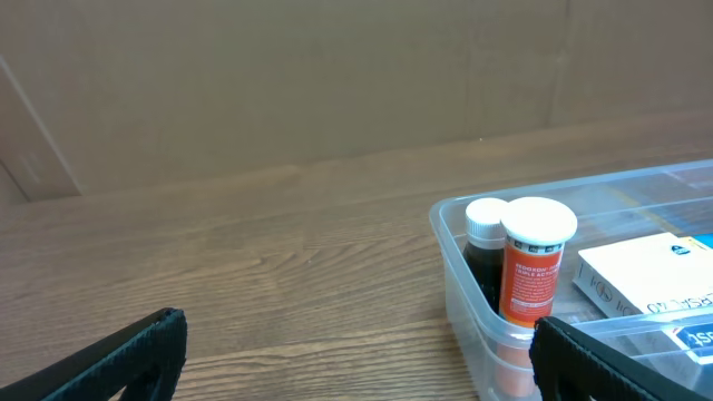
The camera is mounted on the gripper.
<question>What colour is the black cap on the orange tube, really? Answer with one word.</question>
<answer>White</answer>
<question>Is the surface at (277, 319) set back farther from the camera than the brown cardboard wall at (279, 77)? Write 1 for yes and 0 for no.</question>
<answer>0</answer>
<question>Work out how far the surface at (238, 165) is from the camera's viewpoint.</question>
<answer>Around 59.9cm</answer>
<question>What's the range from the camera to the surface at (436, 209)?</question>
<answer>Around 26.4cm</answer>
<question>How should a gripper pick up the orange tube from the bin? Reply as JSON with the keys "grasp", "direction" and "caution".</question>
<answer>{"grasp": "close gently on opposite sides of the tube, just below its cap", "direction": "come down from above, then lift straight up", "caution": "avoid hitting the bin's rim or knocking the dark bottle beside it"}</answer>
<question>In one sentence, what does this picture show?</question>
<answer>A gripper's two black fingers reach over a wooden surface, with a clear plastic bin on the right holding two white-capped containers and a mostly white box.</answer>
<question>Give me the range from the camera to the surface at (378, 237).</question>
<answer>Around 40.8cm</answer>
